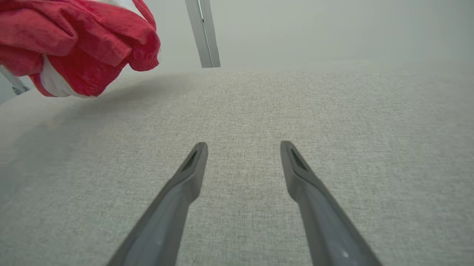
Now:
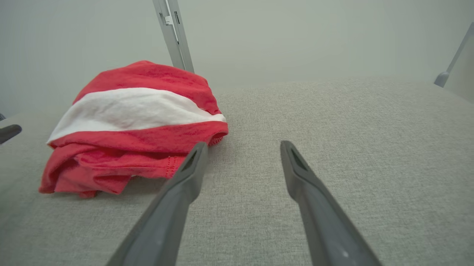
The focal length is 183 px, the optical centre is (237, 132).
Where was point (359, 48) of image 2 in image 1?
[412, 27]
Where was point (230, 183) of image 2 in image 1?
[268, 184]
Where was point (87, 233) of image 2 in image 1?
[92, 232]
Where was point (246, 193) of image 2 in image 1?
[290, 200]
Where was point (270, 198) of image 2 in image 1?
hidden
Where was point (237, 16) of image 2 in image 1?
out of view
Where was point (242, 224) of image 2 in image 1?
[287, 245]
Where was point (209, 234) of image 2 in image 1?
[243, 254]
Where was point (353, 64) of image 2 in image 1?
[402, 47]
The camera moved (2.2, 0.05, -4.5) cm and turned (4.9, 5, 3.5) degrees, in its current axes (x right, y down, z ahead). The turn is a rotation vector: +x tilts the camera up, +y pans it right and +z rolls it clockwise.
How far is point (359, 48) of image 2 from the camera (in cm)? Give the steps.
In image 1: (412, 27)
Lens distortion: too large to triangulate
Estimated depth ≈ 61.0 cm
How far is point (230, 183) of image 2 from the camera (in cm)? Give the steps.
In image 1: (268, 184)
Lens distortion: small
Without the rotation = (268, 184) rotated by (-4.9, -5, -3.5) degrees = (256, 199)
Shift in x = 256 - 230 = 26 px
Pixels from centre = 256 - 237 = 19 px
Depth = (focal length * move right - pixels from centre * move ahead) / shift = (183 * 2.2 - 19 * (-4.5)) / 26 = (402.6 - (-85.5)) / 26 = 488.1 / 26 = 18.8 cm
